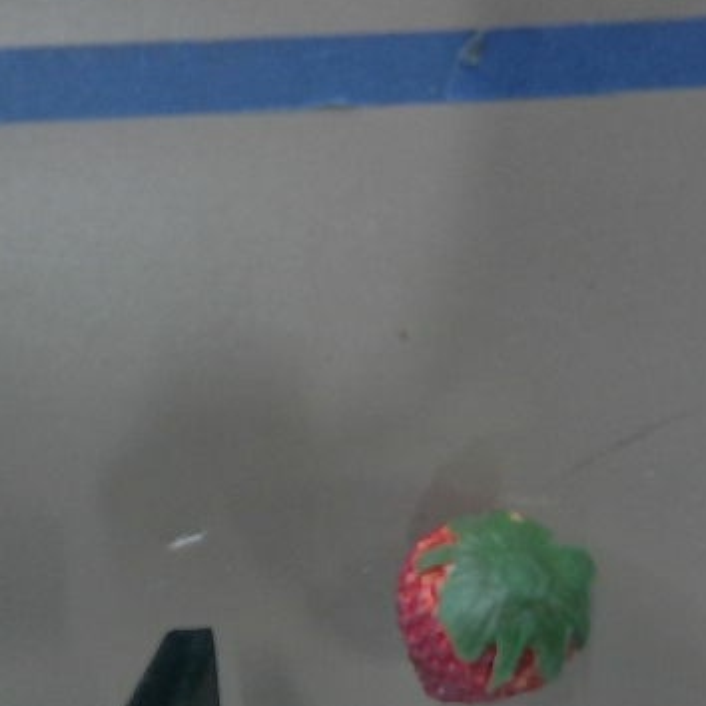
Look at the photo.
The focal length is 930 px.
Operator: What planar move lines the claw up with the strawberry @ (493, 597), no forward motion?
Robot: 0.1cm to the right, 1.7cm up
